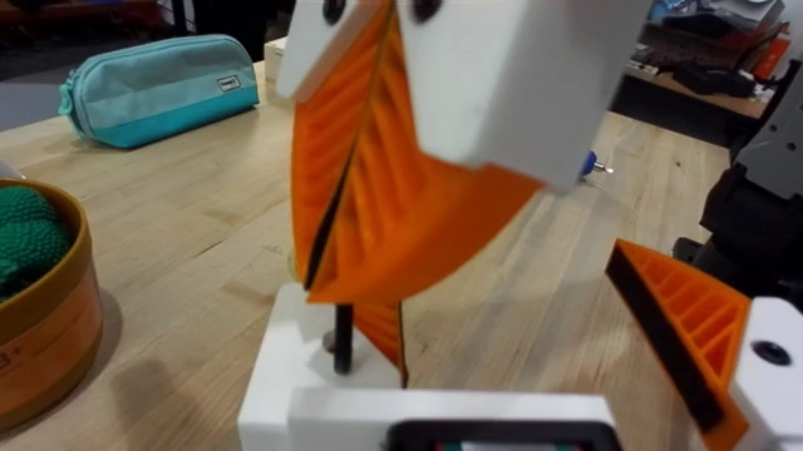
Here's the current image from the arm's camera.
[request] How long is the teal pouch at its longest point, in centimetres?
[reply] 22.1 centimeters.
[request] the teal pouch how wide
(in centimetres)
[reply] 10.0 centimeters.
[request] From this vantage point, how far off is the teal pouch, in centimetres?
[reply] 51.2 centimeters.
[request] From the camera, how far is the orange wedge, in centimetres?
[reply] 12.4 centimeters.
